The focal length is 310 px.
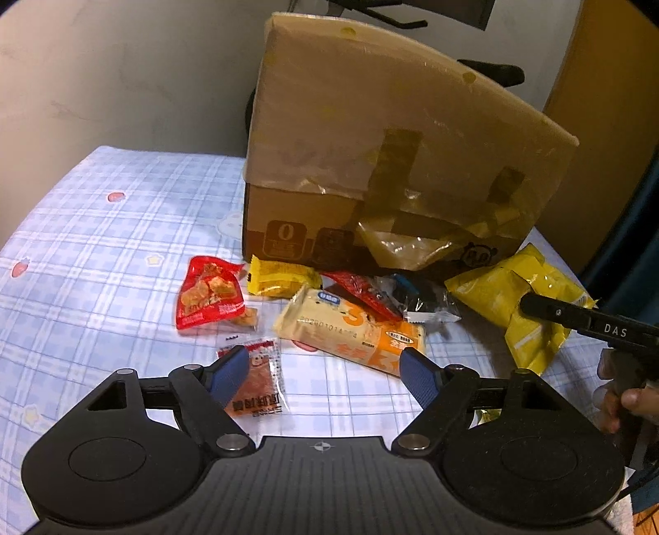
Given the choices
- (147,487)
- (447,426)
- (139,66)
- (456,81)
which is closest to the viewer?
(147,487)

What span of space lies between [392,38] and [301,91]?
0.238ft

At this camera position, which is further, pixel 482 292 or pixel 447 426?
pixel 482 292

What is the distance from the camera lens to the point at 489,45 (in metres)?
0.89

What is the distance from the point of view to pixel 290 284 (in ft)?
0.88

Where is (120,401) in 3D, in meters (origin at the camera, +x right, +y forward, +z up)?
(-0.070, 0.078, -0.041)

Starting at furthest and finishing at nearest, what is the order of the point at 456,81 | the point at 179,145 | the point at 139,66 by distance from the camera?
the point at 179,145 → the point at 139,66 → the point at 456,81

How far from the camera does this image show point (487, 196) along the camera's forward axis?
0.807 ft

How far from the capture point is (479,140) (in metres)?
0.21

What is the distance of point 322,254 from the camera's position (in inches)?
11.30

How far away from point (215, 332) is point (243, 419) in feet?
0.24

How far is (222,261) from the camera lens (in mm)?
270

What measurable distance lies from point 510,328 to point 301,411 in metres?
0.19

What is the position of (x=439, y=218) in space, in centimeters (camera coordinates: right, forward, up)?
(9.5, 25.7, 5.4)

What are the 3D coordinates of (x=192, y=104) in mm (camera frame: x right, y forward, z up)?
(-565, 1005, 708)

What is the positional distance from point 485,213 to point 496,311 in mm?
92

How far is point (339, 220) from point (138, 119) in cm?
104.4

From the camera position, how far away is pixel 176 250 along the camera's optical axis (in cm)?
27.8

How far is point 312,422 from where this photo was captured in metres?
0.20

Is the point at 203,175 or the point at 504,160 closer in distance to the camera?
the point at 504,160

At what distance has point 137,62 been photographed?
682 millimetres

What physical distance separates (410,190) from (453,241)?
0.194 ft

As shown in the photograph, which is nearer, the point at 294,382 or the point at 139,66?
the point at 294,382
